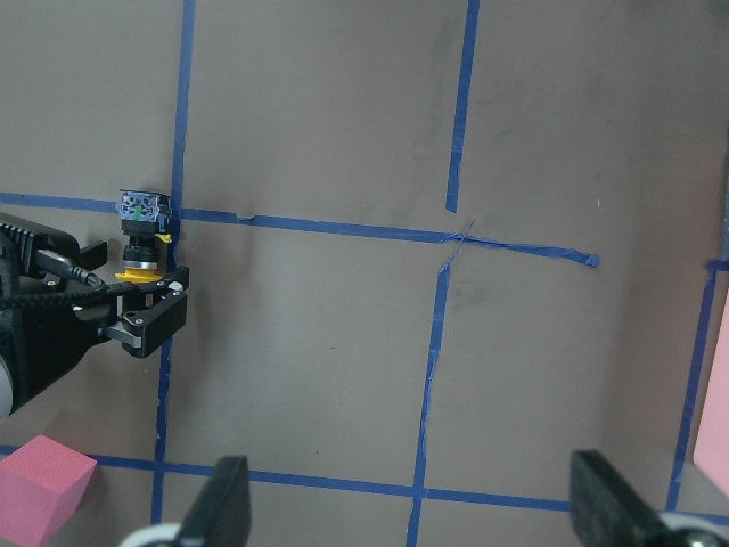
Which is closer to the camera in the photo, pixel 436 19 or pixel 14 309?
pixel 14 309

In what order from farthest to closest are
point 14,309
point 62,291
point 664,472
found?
1. point 664,472
2. point 62,291
3. point 14,309

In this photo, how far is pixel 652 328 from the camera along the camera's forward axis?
0.47 m

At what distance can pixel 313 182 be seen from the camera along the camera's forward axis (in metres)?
0.46

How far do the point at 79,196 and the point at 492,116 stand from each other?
0.37 m

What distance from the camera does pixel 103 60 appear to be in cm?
45.7

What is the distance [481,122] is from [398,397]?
0.25 metres

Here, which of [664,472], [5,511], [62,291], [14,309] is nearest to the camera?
[14,309]

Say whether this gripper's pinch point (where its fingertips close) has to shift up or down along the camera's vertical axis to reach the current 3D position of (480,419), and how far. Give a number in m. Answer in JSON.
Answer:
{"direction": "down", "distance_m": 0.074}

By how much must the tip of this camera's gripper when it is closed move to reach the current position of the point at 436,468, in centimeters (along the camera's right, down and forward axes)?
(5.3, 12.1, 32.8)

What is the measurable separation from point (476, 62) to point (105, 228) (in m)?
0.36

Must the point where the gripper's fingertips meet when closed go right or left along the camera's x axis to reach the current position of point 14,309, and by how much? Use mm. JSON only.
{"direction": "left", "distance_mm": 217}

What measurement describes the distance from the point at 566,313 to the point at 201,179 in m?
0.34

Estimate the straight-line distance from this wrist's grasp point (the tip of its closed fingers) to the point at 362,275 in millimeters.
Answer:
317

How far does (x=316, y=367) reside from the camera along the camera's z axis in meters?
0.48

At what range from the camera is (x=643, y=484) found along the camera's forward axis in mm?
487

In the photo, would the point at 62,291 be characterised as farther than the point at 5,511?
No

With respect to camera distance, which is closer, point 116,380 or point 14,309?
point 14,309

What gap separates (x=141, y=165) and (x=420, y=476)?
37.8 cm

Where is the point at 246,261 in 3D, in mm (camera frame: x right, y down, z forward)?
(-107, -12, 473)

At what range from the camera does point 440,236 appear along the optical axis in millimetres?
467

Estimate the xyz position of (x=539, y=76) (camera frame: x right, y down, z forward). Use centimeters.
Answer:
(14.8, -16.9, 45.1)

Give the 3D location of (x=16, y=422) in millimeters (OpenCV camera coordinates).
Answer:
(-326, 137, 491)

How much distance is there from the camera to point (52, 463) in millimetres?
465

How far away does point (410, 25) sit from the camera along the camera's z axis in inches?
17.66

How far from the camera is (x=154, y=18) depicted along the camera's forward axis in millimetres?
452

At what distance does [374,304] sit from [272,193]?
133mm
